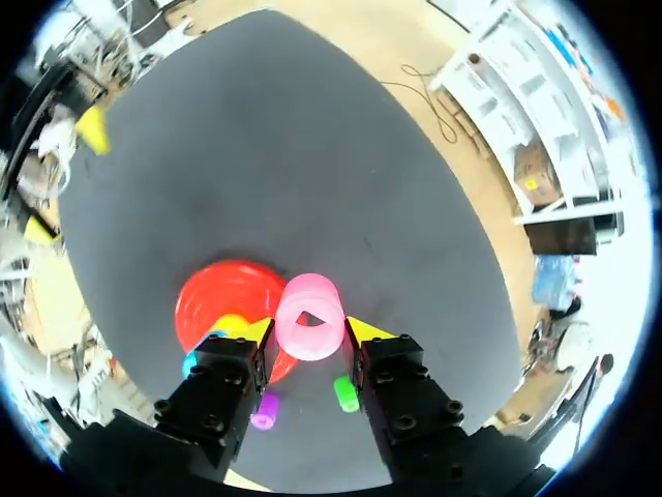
(1) From where this photo was taken, how far away is the point at (147, 359)?
Solution: 24.0 centimeters.
(2) Estimate the distance from the camera to the point at (439, 141).
Solution: 100.1 centimeters.
(3) Work out how far the point at (222, 342) is from the camera's viewpoint.
Solution: 8.2 centimeters.
(4) Give the depth of the point at (266, 75) relative to the camera.
Solution: 25.3 centimeters.
